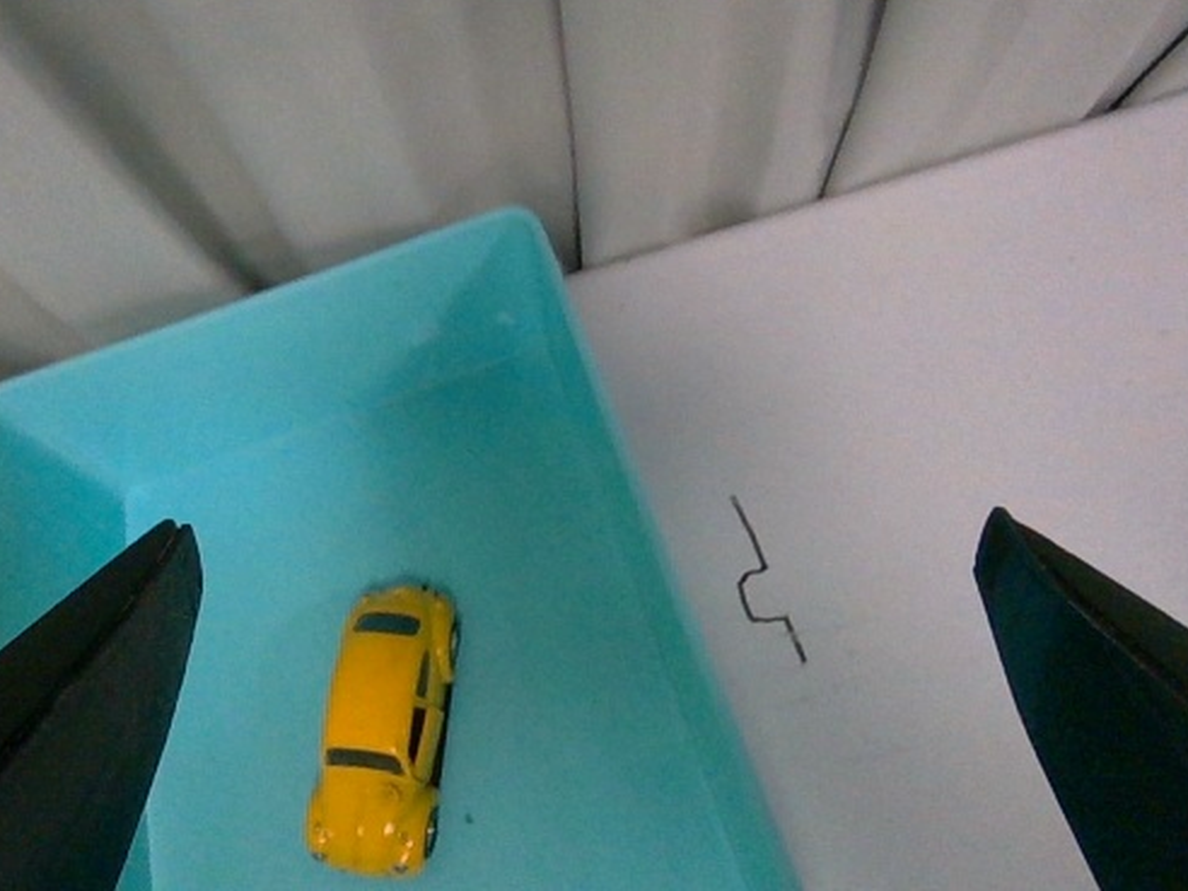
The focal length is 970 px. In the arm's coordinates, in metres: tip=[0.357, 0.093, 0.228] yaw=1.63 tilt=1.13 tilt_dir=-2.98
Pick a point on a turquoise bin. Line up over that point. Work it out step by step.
Turquoise bin: pixel (392, 418)
Spot straight below the gripper: (671, 839)
Gap right in the picture ≈ -0.113 m
Gap up in the picture ≈ 0.179 m
Picture right, in the arm's axes = (cos(yaw), sin(yaw)) = (cos(1.63), sin(1.63)) = (-0.059, 0.998)
Picture up, in the arm's axes = (-sin(yaw), cos(yaw)) = (-0.998, -0.059)
Move = gap right × picture right + gap up × picture up = -0.113 × (-0.059, 0.998) + 0.179 × (-0.998, -0.059) = (-0.172, -0.123) m
New position = tip + move = (0.357, 0.093) + (-0.172, -0.123) = (0.185, -0.030) m
Distance to move = √((-0.172)² + (-0.123)²) = 0.211 m
Lined up before moving (within 0.02 m)? 0.211 ≥ 0.02, so no
